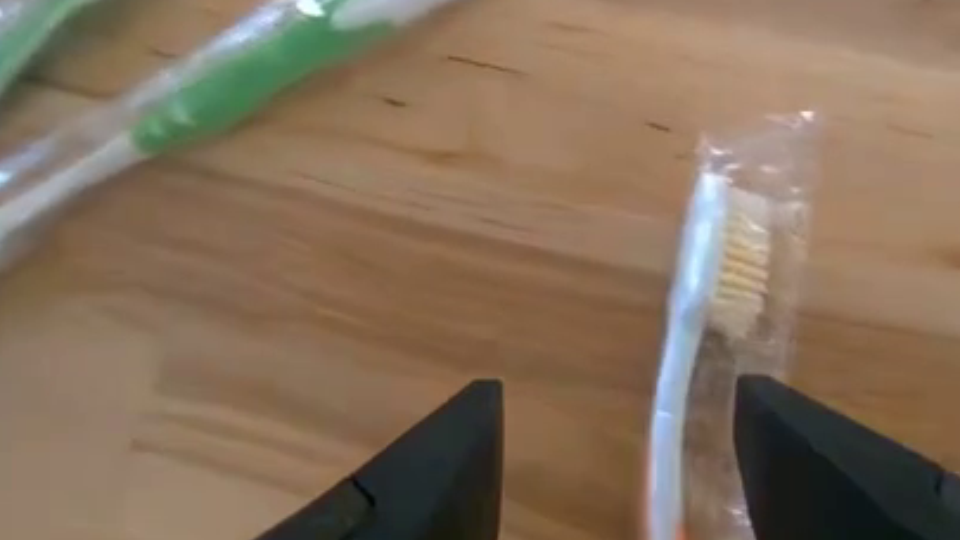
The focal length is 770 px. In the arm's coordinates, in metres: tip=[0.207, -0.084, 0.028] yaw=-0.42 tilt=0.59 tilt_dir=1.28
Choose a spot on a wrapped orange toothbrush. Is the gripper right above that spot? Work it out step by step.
Wrapped orange toothbrush: at (698, 403)
Going straight down, the gripper lands at: (632, 413)
Error right in the picture ≈ 0.013 m
Error up in the picture ≈ 0.001 m
Picture right, in the arm's axes = (cos(yaw), sin(yaw)) = (cos(-0.42), sin(-0.42)) = (0.913, -0.408)
Picture up, in the arm's axes = (-sin(yaw), cos(yaw)) = (0.408, 0.913)
Move = error right · picture right + error up · picture up = 0.013 · (0.913, -0.408) + 0.001 · (0.408, 0.913) = (0.012, -0.004) m
New position = tip + move = (0.207, -0.084) + (0.012, -0.004) = (0.219, -0.088) m
Length of the move = √(0.012² + (-0.004)²) = 0.013 m
Lined up (within 0.02 m)? 0.013 < 0.02, so yes
